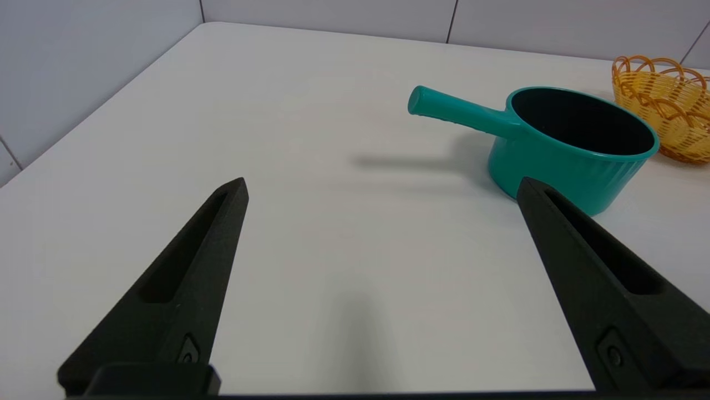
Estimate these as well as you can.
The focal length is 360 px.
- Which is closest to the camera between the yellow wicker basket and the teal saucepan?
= teal saucepan
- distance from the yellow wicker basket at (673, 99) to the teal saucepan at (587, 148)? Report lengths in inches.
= 8.4
